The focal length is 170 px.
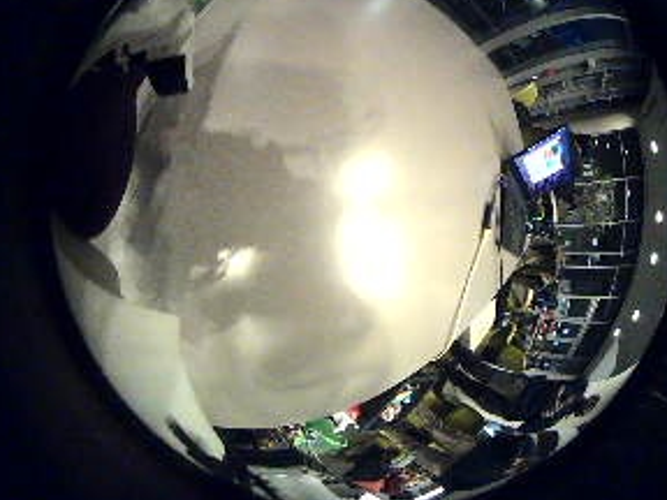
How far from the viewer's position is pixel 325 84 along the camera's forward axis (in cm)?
13.1

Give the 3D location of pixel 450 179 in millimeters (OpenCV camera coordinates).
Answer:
(186, -104, 221)

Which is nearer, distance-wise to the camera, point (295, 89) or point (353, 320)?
point (295, 89)

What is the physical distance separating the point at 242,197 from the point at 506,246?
1.854 ft

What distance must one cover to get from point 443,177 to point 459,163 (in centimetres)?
6.7

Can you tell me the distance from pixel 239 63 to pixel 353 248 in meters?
0.225

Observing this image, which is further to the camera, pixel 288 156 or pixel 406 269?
pixel 406 269

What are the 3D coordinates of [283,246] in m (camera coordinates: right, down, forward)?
(-0.044, -0.002, 0.155)

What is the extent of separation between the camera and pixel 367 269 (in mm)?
190

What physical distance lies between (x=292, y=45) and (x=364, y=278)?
0.278 m

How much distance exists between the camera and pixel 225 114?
0.111 meters

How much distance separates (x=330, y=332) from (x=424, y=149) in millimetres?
261

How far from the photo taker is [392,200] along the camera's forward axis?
18.6 cm

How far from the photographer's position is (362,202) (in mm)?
173

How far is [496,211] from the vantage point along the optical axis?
0.307m

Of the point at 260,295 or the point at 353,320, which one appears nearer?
the point at 260,295

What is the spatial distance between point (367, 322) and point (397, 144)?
0.218m

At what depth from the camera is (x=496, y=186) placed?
0.949 ft

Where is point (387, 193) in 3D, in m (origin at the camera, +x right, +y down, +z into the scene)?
(0.061, -0.062, 0.182)

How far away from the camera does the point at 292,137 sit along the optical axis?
0.447 feet

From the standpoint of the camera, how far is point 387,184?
0.591ft
